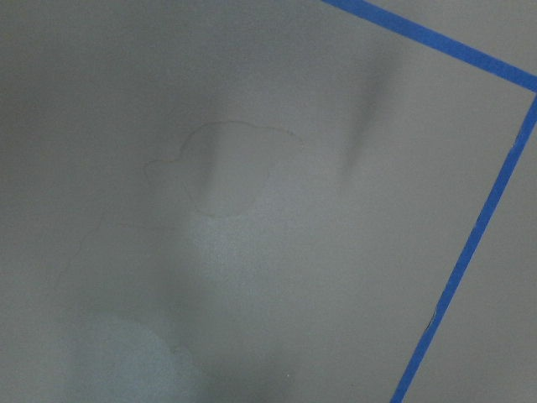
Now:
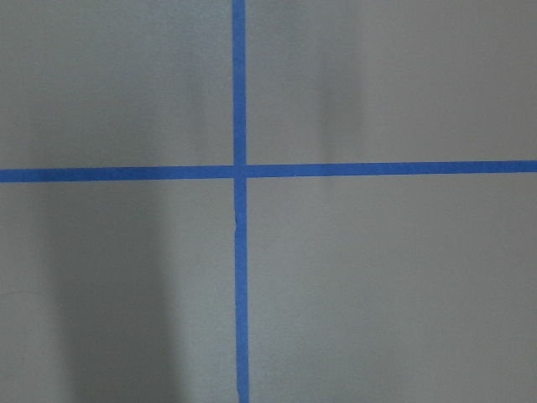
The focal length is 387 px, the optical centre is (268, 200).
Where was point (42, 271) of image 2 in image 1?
[312, 116]
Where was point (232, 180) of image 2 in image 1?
[534, 95]
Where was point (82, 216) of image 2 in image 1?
[378, 72]
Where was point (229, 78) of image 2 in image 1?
out of view
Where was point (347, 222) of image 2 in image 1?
out of view
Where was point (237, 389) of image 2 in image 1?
[435, 305]
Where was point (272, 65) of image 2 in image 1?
out of view
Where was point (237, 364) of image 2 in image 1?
[447, 281]
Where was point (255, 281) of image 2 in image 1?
[502, 207]
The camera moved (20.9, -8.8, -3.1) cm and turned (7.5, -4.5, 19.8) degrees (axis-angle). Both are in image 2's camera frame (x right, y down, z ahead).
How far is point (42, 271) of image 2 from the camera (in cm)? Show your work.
In image 1: (312, 116)
Lens distortion: small
Without the rotation = (312, 116) rotated by (-7.5, 4.5, -19.8) degrees = (319, 151)
Parallax in x = 319 − 42 = 277 px
Pixels from centre = 319 − 268 = 51 px
Depth = (focal length × move right − pixels from centre × move ahead) / parallax = (387 × 20.9 − 51 × (-3.1)) / 277 = (8088.3 − (-158.1)) / 277 = 8246.4 / 277 = 29.8 cm
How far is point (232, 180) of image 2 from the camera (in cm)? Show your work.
In image 1: (534, 95)
Lens distortion: small
Without the rotation = (534, 95) rotated by (-7.5, 4.5, -19.8) degrees = (524, 54)
Parallax in x = 524 − 232 = 292 px
Pixels from centre = 524 − 268 = 256 px
Depth = (focal length × move right − pixels from centre × move ahead) / parallax = (387 × 20.9 − 256 × (-3.1)) / 292 = (8088.3 − (-793.6)) / 292 = 8881.9 / 292 = 30.4 cm
